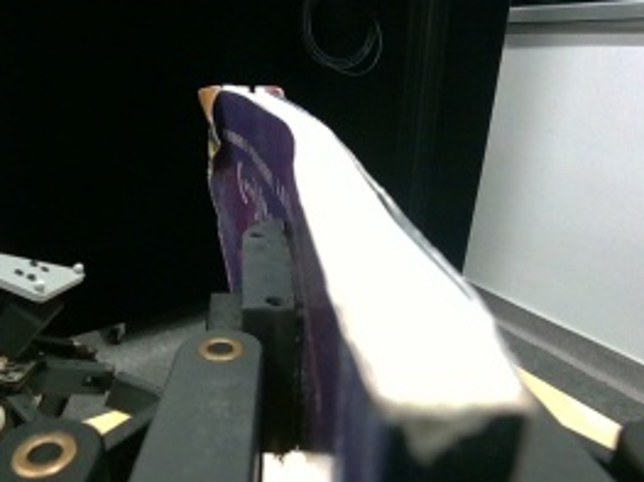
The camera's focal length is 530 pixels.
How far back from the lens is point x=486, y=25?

139.0 cm

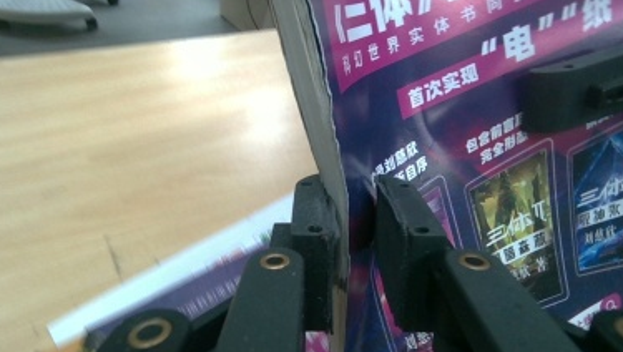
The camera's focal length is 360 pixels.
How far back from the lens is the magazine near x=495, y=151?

12.4 cm

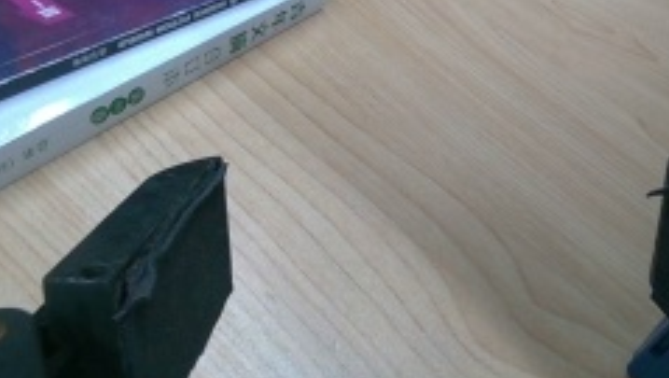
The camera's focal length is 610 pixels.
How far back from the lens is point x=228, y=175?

21.2 cm

